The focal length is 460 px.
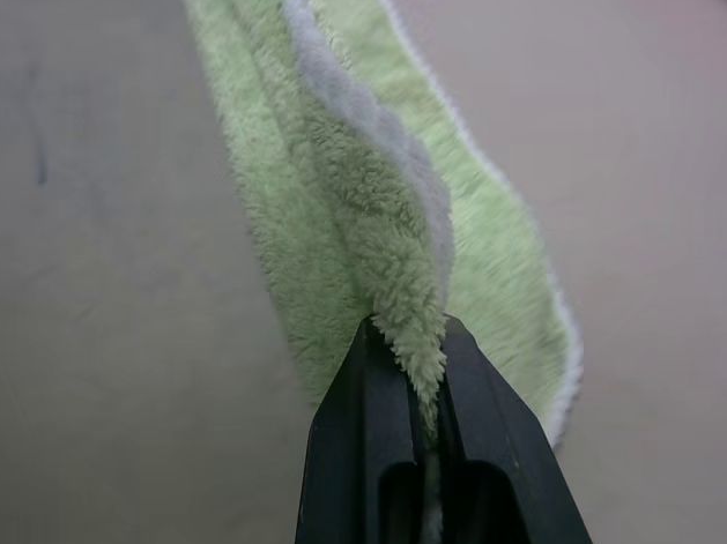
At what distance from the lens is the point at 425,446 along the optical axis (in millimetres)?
66

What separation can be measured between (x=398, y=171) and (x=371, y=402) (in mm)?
43

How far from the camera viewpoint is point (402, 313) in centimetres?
7.3

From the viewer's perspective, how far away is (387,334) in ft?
0.238

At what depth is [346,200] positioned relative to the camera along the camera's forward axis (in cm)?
8.6

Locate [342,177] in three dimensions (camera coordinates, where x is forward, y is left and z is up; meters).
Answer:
(0.088, 0.004, 0.018)

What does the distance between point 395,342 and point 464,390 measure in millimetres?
12

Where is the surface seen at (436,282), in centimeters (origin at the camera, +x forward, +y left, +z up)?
(7.5, -1.2, -0.2)

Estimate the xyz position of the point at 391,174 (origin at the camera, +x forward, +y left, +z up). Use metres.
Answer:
(0.084, -0.005, 0.018)

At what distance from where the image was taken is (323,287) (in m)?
0.109

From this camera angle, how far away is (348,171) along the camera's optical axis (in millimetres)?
88

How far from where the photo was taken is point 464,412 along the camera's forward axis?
6.5cm

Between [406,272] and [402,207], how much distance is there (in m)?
0.012

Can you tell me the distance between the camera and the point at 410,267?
7.5cm

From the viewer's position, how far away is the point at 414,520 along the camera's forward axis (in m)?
0.063

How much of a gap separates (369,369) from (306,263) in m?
0.052
